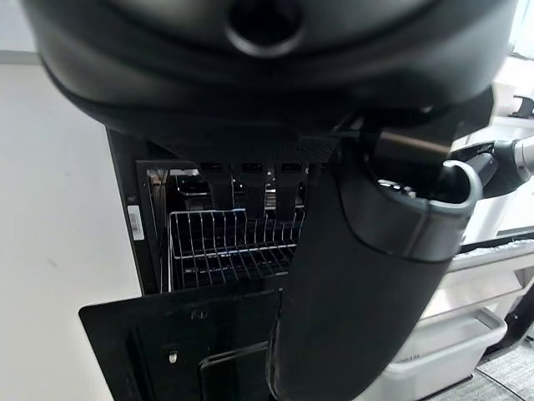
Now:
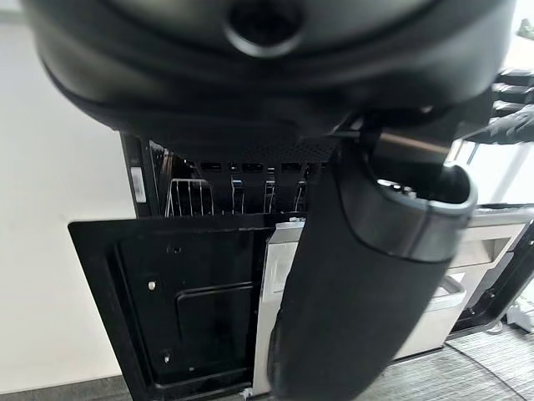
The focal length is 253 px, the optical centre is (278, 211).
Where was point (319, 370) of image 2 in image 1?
on the gripper
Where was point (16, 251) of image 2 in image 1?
out of view
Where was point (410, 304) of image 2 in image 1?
on the gripper
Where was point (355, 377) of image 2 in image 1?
on the gripper
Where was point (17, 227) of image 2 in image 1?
out of view
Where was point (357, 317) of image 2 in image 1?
on the gripper
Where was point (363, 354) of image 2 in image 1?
on the gripper
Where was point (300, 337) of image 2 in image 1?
on the gripper
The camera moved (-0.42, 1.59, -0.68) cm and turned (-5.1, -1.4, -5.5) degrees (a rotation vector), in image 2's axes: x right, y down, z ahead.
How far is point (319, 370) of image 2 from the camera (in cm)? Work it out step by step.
Match in image 1: it moves with the camera, so can't triangulate
Estimated depth ≈ 8.2 cm
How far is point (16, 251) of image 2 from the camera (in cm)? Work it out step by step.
Match in image 1: out of view, so can't triangulate
Estimated depth ≈ 43.1 cm
